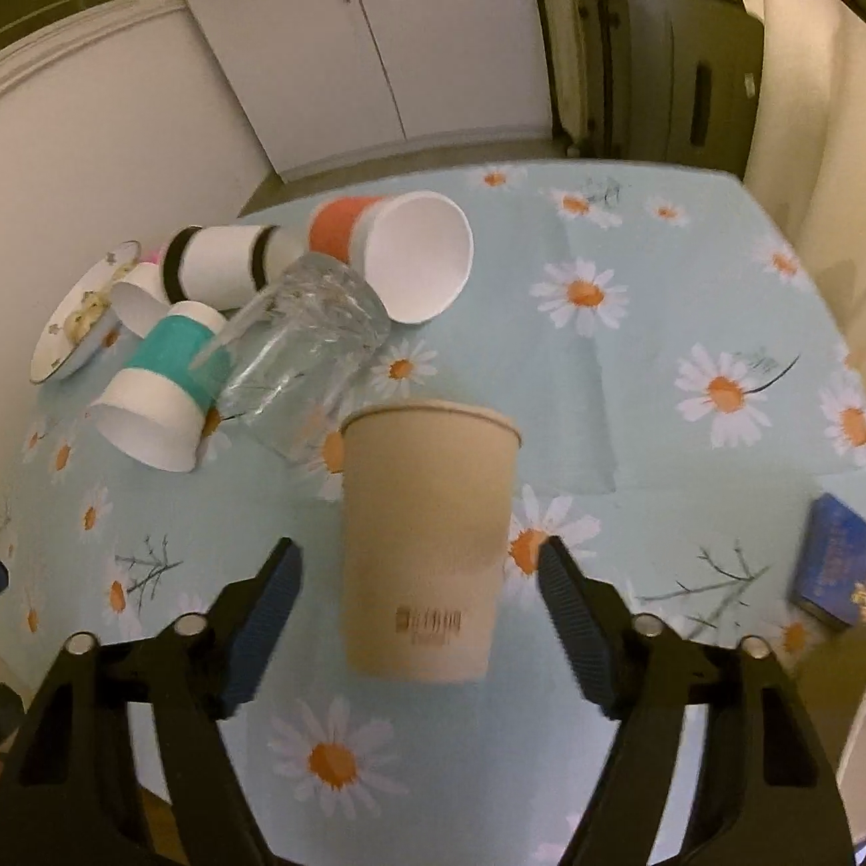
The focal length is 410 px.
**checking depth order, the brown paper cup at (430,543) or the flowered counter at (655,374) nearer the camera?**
the brown paper cup

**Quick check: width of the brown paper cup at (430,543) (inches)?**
2.1 inches

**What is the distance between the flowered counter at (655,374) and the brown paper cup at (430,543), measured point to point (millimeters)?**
149 millimeters

